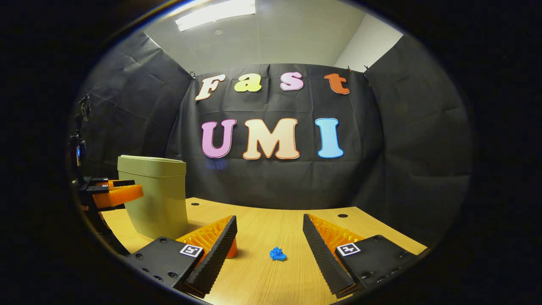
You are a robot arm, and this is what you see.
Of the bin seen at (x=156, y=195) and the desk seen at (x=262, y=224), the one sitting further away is the desk.
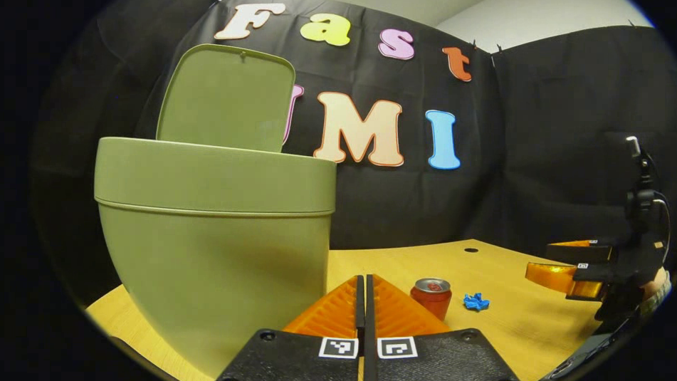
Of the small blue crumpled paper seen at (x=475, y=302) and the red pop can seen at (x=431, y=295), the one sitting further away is the small blue crumpled paper.
